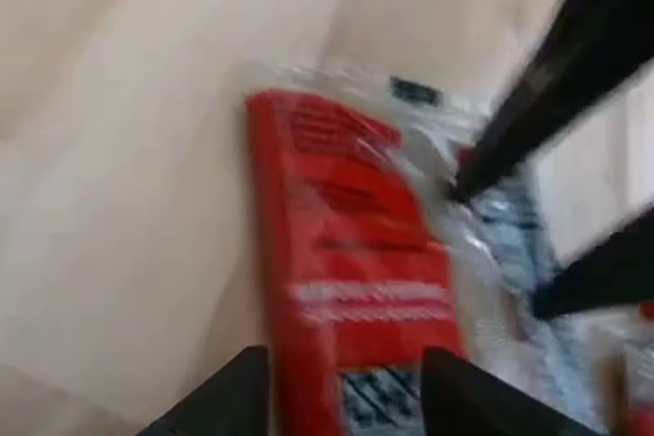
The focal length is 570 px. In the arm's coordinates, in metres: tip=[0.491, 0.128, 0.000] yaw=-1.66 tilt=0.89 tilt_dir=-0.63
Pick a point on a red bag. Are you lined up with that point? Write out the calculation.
Red bag: pixel (343, 285)
Spot straight below the gripper: (351, 367)
Gap right in the image ≈ -0.002 m
Gap up in the image ≈ 0.016 m
Image right, in the arm's axes = (cos(yaw), sin(yaw)) = (cos(-1.66), sin(-1.66)) = (-0.089, -0.996)
Image up, in the arm's axes = (-sin(yaw), cos(yaw)) = (0.996, -0.089)
Move = gap right × image right + gap up × image up = -0.002 × (-0.089, -0.996) + 0.016 × (0.996, -0.089) = (0.016, 0.001) m
New position = tip + move = (0.491, 0.128) + (0.016, 0.001) = (0.507, 0.129) m
Distance to move = √(0.016² + 0.001²) = 0.016 m
Lined up (within 0.02 m)? 0.016 < 0.02, so yes
